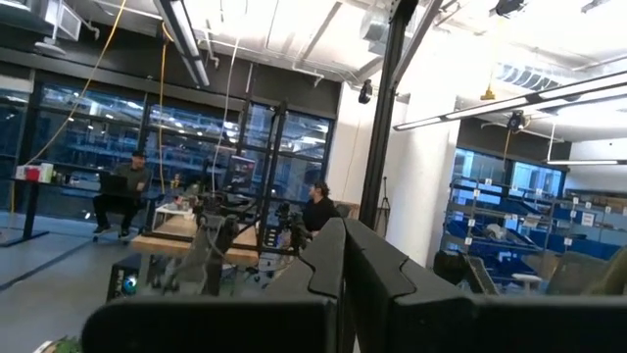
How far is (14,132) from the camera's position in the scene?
134.19 inches

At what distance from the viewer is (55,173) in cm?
351.4

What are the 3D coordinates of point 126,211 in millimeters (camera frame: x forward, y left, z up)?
(3663, 2198, -364)

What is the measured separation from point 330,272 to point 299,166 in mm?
3752

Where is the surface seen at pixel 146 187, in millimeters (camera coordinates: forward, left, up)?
(3588, 1926, -88)

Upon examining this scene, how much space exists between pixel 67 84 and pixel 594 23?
491.9cm

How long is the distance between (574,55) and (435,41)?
1134 mm

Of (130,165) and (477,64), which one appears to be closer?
(477,64)

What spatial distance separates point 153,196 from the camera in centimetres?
359.2

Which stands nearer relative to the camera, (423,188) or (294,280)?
(294,280)

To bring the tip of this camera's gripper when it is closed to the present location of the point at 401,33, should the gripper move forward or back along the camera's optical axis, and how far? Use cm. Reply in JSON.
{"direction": "forward", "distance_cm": 59.8}

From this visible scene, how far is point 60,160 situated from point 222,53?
2199 mm

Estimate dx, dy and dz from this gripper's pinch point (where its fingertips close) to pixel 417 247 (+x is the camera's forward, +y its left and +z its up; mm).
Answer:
(3272, -1081, -702)

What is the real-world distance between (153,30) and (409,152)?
3121mm

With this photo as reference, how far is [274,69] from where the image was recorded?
3799 millimetres

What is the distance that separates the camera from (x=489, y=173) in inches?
165.98

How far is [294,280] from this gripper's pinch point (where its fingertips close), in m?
0.048

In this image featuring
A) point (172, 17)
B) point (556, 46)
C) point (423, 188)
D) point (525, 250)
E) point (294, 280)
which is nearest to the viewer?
point (294, 280)

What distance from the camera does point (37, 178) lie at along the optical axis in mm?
3390

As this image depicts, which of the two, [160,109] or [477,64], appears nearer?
[477,64]

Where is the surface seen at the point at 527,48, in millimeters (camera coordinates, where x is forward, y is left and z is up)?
(2625, -1774, 1100)

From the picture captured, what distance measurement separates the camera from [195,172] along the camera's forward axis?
12.105ft

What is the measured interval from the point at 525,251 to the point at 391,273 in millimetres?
4959

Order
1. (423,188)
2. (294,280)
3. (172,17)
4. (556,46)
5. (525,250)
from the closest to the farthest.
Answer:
1. (294,280)
2. (172,17)
3. (556,46)
4. (423,188)
5. (525,250)

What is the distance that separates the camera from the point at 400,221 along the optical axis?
345.5 centimetres

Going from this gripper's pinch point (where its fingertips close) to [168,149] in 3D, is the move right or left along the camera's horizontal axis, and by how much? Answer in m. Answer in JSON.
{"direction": "left", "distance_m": 1.730}

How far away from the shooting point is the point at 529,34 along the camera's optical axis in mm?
2437
